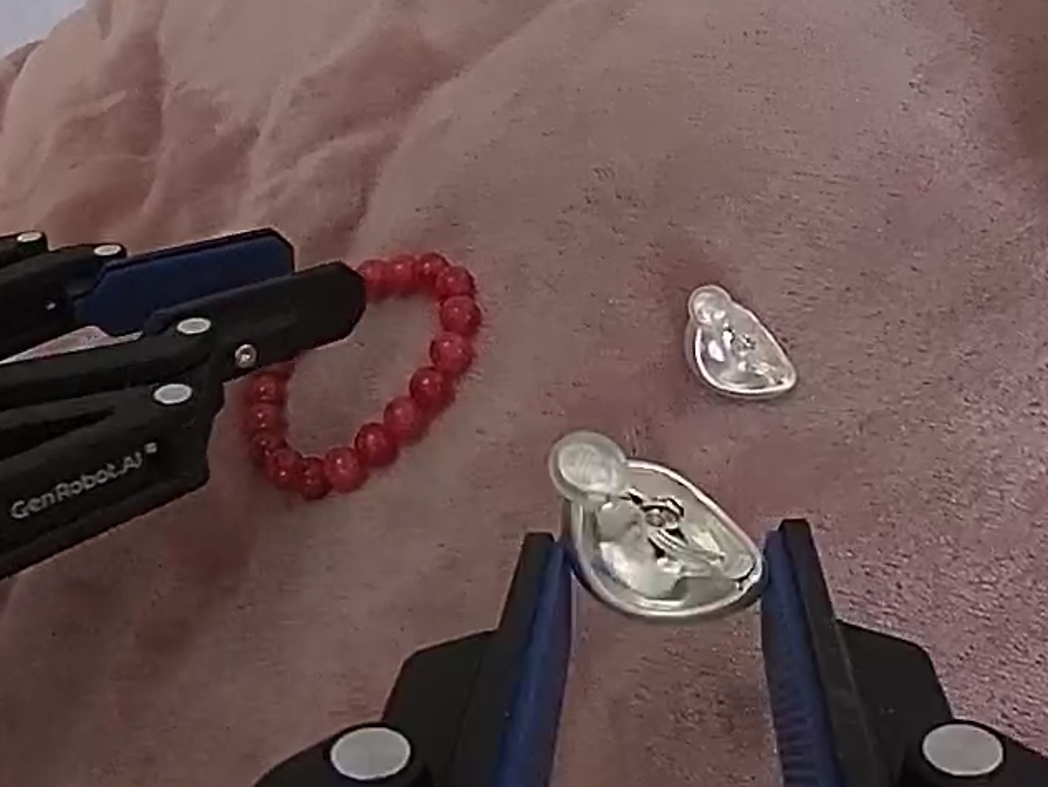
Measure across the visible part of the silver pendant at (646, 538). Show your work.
Actual size ≈ 2.1 cm
Endpoints: (613, 607), (678, 474)
Apparent size = √((678 − 613)² + (607 − 474)²) = 148 px
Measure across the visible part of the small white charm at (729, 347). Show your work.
Actual size ≈ 2.7 cm
Endpoints: (688, 306), (777, 395)
Apparent size = √((777 − 688)² + (395 − 306)²) = 126 px
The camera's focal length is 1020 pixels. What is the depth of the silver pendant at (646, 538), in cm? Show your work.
Depth = focal length × actual size / apparent size = 1020 × 2.1 / 148 = 14.5 cm
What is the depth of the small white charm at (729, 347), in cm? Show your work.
Depth = focal length × actual size / apparent size = 1020 × 2.7 / 126 = 21.9 cm
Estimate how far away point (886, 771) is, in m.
0.077
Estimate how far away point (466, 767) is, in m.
0.078
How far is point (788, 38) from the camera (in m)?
0.265
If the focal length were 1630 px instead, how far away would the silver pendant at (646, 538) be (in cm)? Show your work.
Depth = focal length × actual size / apparent size = 1630 × 2.1 / 148 = 23.1 cm
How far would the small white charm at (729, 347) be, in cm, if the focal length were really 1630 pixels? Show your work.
Depth = focal length × actual size / apparent size = 1630 × 2.7 / 126 = 34.9 cm
